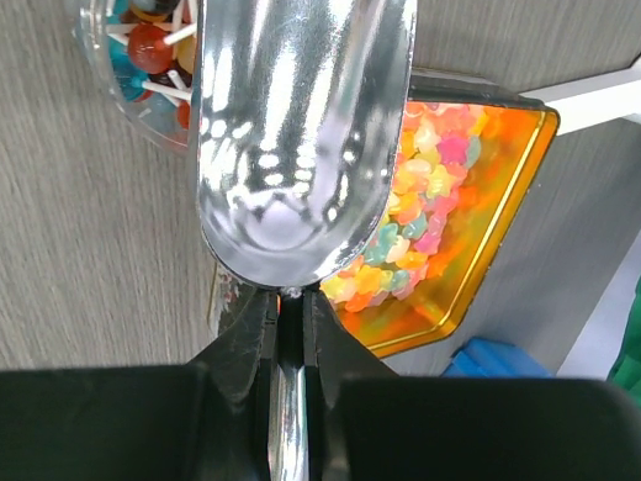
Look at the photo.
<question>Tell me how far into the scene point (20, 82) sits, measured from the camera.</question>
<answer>167 millimetres</answer>
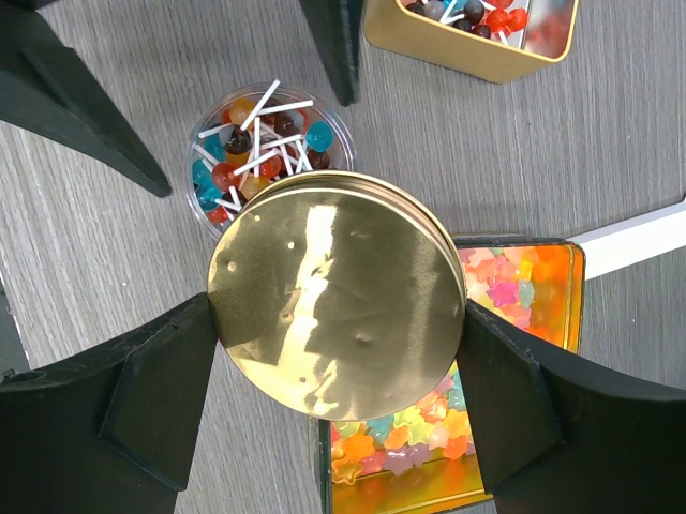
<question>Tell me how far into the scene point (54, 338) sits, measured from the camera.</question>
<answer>231 millimetres</answer>
